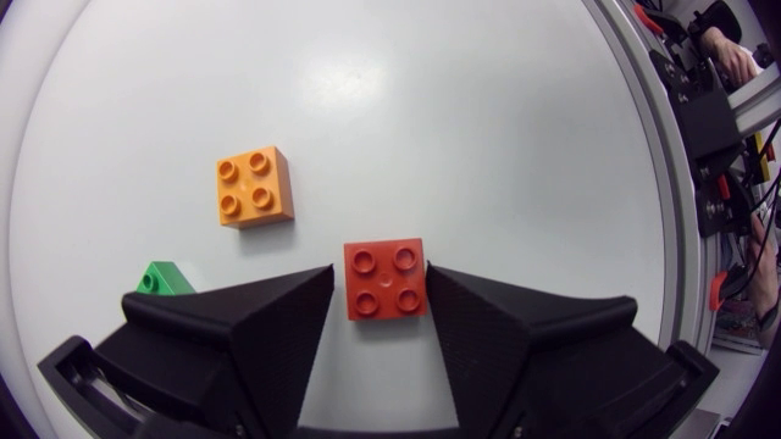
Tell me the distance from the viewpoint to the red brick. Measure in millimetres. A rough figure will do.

114 mm.

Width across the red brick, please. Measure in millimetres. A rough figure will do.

35 mm.

